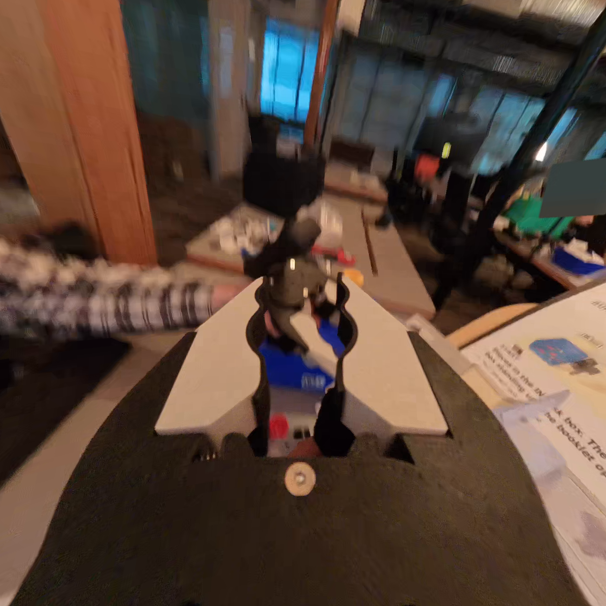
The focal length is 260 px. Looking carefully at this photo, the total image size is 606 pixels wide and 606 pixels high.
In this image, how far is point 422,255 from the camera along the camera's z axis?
10.283ft

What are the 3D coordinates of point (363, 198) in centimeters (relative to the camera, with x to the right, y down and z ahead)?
(42.4, -73.1, 177.7)

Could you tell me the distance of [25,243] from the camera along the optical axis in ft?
1.654

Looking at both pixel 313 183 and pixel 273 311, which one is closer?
pixel 273 311

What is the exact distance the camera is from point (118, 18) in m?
0.514

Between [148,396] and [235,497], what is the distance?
38mm

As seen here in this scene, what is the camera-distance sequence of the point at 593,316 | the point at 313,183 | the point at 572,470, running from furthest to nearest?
the point at 313,183 → the point at 593,316 → the point at 572,470

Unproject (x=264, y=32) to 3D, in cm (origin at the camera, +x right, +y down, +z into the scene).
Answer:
(-68.4, -474.9, 448.1)

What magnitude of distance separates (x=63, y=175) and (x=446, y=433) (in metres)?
0.800

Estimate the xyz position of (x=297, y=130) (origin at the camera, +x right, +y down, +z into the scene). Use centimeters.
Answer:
(-11.0, -319.4, 472.7)

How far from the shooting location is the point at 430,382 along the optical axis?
0.243 feet

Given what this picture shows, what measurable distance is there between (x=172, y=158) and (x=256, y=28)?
299.8cm

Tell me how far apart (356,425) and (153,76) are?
446.4cm

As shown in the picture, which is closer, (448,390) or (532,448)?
(448,390)

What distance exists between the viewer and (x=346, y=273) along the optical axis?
2.656ft

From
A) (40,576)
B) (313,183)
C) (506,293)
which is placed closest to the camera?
(40,576)

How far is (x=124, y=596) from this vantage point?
37 millimetres

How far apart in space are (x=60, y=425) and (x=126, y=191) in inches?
21.58

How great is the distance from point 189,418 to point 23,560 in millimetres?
391

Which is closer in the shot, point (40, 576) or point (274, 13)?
point (40, 576)

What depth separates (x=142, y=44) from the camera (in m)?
2.967

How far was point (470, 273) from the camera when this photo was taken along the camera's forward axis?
273.5 centimetres

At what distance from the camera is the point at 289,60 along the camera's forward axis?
464.0cm
